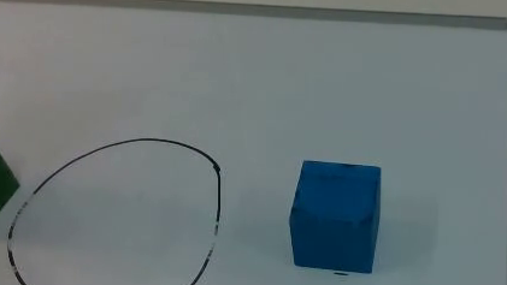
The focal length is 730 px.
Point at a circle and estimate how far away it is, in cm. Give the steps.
Position in the image: (111, 239)
Opposite edges: (10, 228), (217, 228)
Size in the image = 217 - 10 = 207 px
Real size ≈ 14.3 cm
Distance = focal length · real size / size in the image = 730 · 14.3 / 207 = 50.4 cm
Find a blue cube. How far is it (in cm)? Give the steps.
Position in the image: (336, 207)
Opposite edges: (330, 269), (339, 163)
Size in the image = √((339 - 330)² + (269 - 163)²) = 106 px
Real size ≈ 6.8 cm
Distance = focal length · real size / size in the image = 730 · 6.8 / 106 = 46.8 cm
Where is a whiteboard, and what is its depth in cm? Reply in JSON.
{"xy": [253, 91], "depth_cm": 59.1}
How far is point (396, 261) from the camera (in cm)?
47.6
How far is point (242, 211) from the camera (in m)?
0.509
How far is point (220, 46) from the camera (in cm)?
63.3
